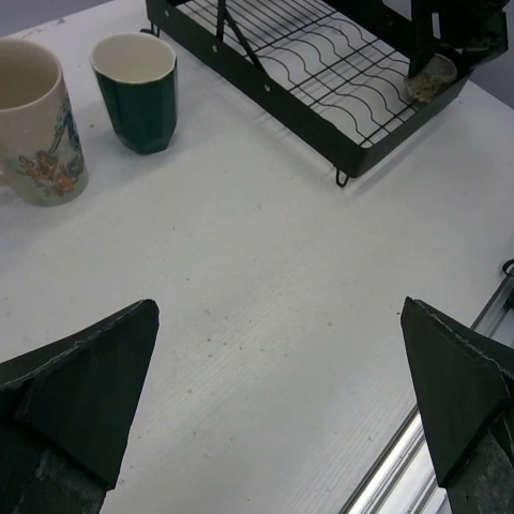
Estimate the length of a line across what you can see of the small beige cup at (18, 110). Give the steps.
Physical span ≈ 14.2 cm
Edge pixels: (18, 40), (18, 194)
Apparent span = 194 - 40 = 154 px
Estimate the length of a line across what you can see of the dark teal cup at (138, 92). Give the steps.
Physical span ≈ 7.8 cm
Edge pixels: (105, 104), (176, 80)
Apparent span = √((176 - 105)² + (104 - 80)²) = 75 px
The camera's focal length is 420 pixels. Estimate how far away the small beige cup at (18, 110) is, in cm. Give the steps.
Depth = focal length · physical span / apparent span = 420 · 14.2 / 154 = 38.7 cm
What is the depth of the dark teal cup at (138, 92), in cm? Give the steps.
Depth = focal length · physical span / apparent span = 420 · 7.8 / 75 = 43.7 cm
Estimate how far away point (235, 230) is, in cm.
46.9
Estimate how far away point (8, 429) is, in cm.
6.9
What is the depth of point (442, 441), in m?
0.11
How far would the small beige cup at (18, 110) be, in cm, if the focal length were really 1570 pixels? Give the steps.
Depth = focal length · physical span / apparent span = 1570 · 14.2 / 154 = 144.8 cm
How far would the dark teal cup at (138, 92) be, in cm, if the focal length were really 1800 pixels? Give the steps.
Depth = focal length · physical span / apparent span = 1800 · 7.8 / 75 = 187.2 cm
